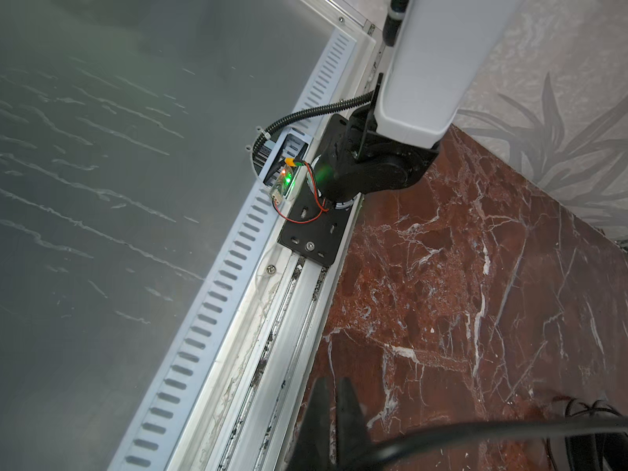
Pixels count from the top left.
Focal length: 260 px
Range to the surface at x=296, y=255? Reply in plain English.
Seen from the camera, the surface at x=296, y=255 lies at a depth of 31.0 cm.
Depth to the surface at x=501, y=75, please. Reply in plain English.
The depth at the surface at x=501, y=75 is 45.8 cm.
What is the distance between the camera and the surface at x=429, y=133? Reply in plain English.
The camera is separated from the surface at x=429, y=133 by 19.0 cm.
How long would a straight line from the surface at x=232, y=62 to the surface at x=291, y=134 be? Reply in plain English.
Measured point to point, the surface at x=232, y=62 and the surface at x=291, y=134 are 11.1 cm apart.
Relative to the camera, is the surface at x=232, y=62 nearer than the surface at x=76, y=337?
No
How much distance separates the camera from the surface at x=25, y=144? Reply in plain English.
Relative to the camera, the surface at x=25, y=144 sits at a depth of 25.3 cm.
Could you estimate how far the surface at x=291, y=134 is from the camera? Reply in plain English.
In camera coordinates, the surface at x=291, y=134 has a depth of 35.4 cm.
Can you estimate how far the surface at x=501, y=75 is from the surface at x=429, y=133? Reply in plain English.
The direct distance between the surface at x=429, y=133 and the surface at x=501, y=75 works out to 41.8 cm.
